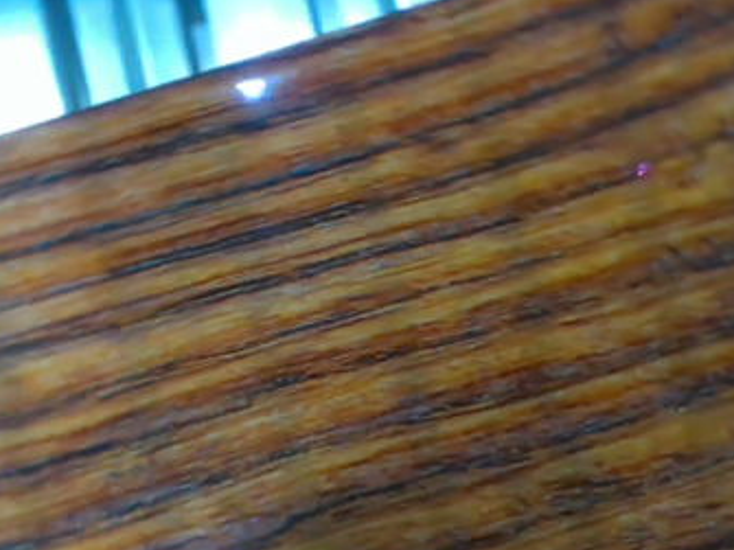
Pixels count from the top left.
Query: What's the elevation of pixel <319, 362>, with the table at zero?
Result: 0.0 centimetres
